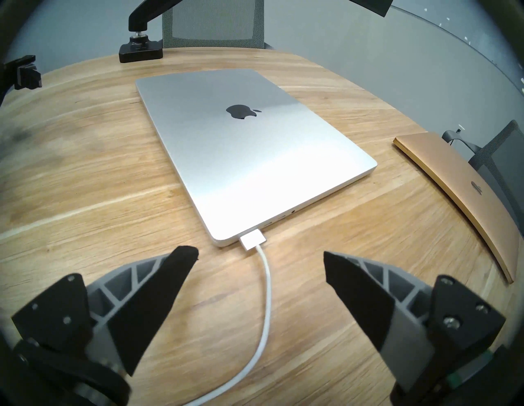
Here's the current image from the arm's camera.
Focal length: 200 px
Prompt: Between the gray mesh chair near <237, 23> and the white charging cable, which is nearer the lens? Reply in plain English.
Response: The nearer one is the white charging cable.

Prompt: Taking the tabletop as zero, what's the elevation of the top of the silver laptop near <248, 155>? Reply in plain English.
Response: Its top is 1.8 centimeters up.

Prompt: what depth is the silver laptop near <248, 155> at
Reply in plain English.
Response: Roughly 20.4 centimeters.

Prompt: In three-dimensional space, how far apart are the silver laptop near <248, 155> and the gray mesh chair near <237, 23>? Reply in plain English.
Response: ~97.1 centimeters

